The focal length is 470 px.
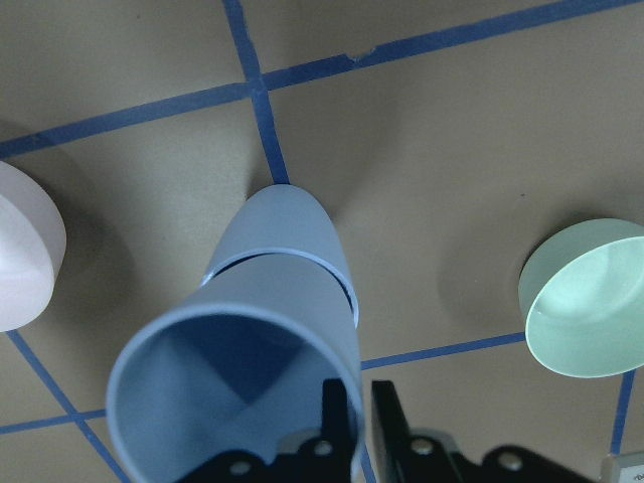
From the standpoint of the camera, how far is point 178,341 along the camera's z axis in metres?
0.187

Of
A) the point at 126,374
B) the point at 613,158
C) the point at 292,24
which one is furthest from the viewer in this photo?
the point at 613,158

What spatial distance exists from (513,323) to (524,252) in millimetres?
67

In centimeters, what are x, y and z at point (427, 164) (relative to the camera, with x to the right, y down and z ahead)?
(6.6, -4.9, 29.8)

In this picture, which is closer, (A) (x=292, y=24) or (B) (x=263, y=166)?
(A) (x=292, y=24)

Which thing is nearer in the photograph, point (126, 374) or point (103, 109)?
point (126, 374)

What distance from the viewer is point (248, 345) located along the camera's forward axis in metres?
0.231

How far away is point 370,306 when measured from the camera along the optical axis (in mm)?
357

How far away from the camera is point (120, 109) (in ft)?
0.902

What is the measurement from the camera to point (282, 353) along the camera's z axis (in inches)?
9.22

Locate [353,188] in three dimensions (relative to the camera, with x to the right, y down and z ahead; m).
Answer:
(0.019, -0.035, 0.306)

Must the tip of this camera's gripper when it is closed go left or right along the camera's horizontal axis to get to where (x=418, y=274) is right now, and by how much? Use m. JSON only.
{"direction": "right", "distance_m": 0.057}

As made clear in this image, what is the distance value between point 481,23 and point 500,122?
0.059 meters

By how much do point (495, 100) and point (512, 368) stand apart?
23.3 centimetres

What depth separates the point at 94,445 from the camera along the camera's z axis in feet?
1.437

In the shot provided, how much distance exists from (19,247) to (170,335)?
0.676ft

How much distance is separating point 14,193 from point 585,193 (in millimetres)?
353

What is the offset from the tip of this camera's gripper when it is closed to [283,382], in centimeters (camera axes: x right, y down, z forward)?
(-3.1, 0.8, 5.6)

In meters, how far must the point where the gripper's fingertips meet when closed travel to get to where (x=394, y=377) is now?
0.251

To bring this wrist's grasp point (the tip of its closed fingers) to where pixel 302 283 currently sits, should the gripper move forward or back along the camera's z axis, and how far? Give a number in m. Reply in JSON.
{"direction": "forward", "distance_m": 0.019}

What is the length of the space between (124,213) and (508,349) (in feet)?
1.026

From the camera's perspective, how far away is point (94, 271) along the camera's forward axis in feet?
1.095

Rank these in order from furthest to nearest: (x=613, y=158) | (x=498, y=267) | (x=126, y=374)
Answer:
1. (x=498, y=267)
2. (x=613, y=158)
3. (x=126, y=374)

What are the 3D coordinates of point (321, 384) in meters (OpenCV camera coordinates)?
(-0.001, 0.063, 0.204)

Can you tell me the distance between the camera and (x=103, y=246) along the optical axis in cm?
32.3

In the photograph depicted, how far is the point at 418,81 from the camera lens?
27.1cm

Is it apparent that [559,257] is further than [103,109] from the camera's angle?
Yes
